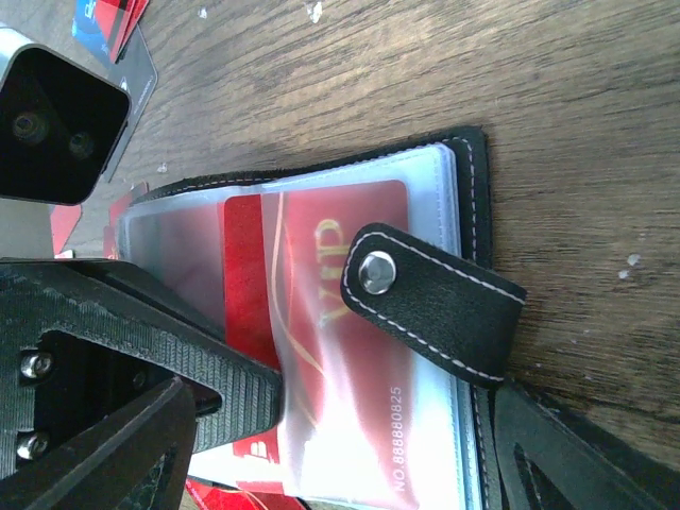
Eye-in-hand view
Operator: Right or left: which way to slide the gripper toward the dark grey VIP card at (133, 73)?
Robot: left
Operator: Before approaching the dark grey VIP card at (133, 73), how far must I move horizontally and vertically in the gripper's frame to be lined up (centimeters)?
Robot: left: 12.0 cm, then up: 6.6 cm
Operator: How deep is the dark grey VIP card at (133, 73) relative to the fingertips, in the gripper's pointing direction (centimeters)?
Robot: approx. 18.1 cm
